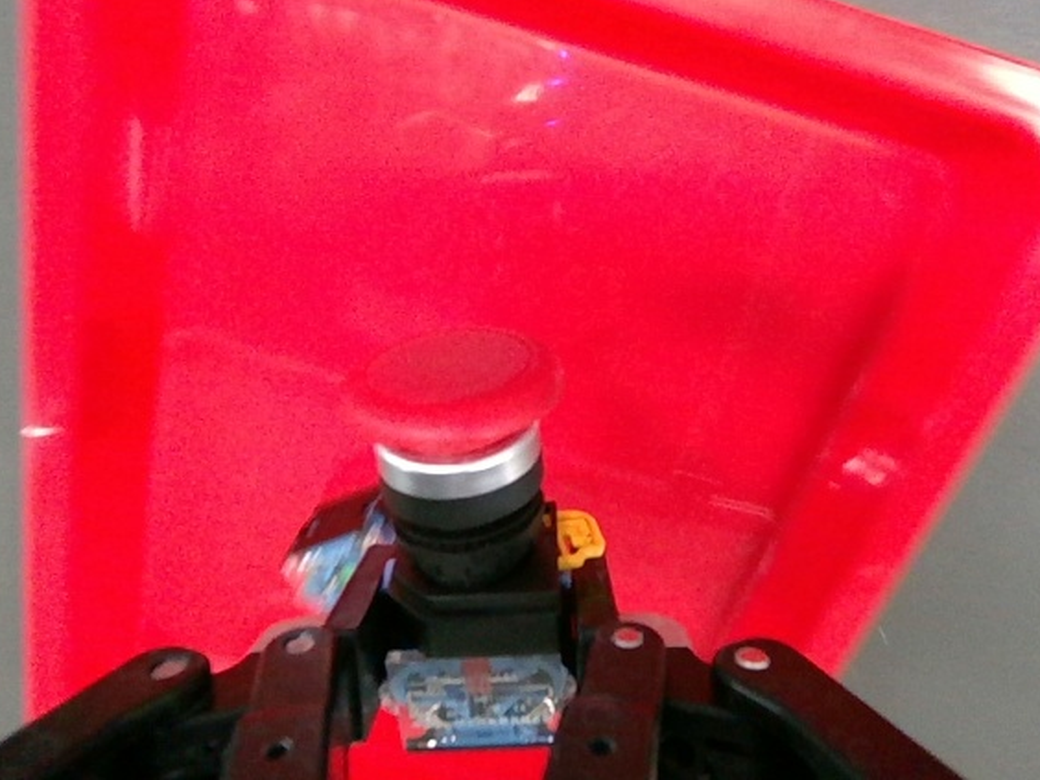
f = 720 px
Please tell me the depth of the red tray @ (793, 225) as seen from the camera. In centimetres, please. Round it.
about 20 centimetres
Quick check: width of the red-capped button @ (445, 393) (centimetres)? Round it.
about 4 centimetres
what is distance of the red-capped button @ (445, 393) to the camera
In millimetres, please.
about 126 millimetres
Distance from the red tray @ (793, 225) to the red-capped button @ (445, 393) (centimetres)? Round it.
about 12 centimetres
